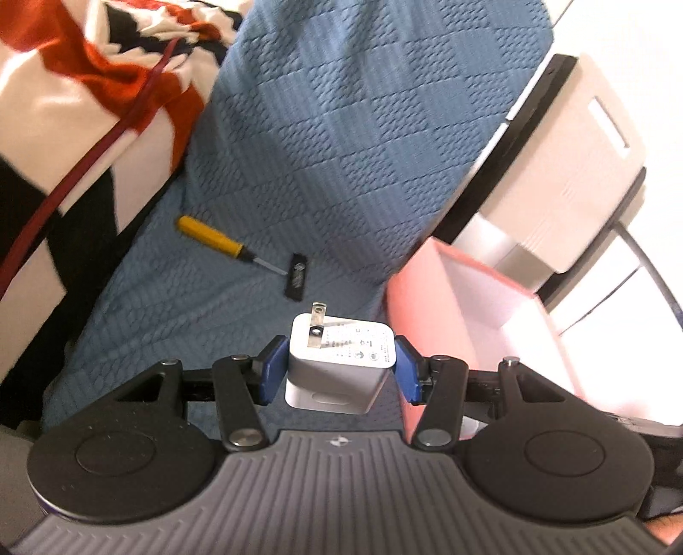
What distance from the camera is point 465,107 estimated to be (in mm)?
356

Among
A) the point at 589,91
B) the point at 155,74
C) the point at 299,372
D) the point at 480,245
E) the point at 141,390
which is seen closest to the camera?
the point at 141,390

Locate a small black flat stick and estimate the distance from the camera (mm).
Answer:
(297, 276), 437 mm

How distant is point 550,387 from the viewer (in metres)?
0.076

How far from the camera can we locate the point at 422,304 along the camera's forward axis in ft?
1.382

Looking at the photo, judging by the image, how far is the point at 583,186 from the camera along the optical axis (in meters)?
0.434

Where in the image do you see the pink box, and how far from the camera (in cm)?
(427, 308), 40.8 cm

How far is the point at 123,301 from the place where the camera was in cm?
27.5

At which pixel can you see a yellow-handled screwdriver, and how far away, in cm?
(214, 237), 39.6 cm

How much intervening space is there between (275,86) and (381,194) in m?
0.204

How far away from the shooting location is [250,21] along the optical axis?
0.913 ft

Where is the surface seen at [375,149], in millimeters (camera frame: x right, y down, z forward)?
(43, -158, 395)

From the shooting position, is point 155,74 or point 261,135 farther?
point 261,135

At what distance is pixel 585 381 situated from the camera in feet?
1.652

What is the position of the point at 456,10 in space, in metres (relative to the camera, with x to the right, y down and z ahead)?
(0.141, -0.322, 0.277)

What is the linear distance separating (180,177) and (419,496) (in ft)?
1.464

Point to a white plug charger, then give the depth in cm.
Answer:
(340, 363), 12.7 cm

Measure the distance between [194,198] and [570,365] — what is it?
0.663 m

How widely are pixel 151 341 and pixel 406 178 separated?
1.209 ft

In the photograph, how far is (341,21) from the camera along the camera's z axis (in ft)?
0.958

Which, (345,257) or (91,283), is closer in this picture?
(91,283)
